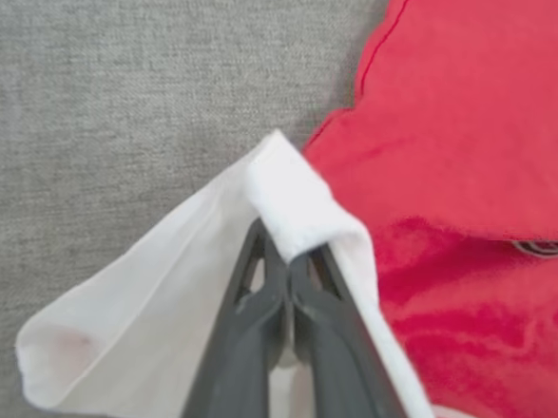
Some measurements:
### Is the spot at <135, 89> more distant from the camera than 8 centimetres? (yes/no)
yes

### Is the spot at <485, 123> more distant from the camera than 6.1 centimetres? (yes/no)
yes

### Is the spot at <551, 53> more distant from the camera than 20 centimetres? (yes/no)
no

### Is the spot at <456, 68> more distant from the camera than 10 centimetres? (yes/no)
yes

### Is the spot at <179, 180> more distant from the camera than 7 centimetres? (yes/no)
yes

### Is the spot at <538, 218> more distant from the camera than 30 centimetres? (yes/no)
no

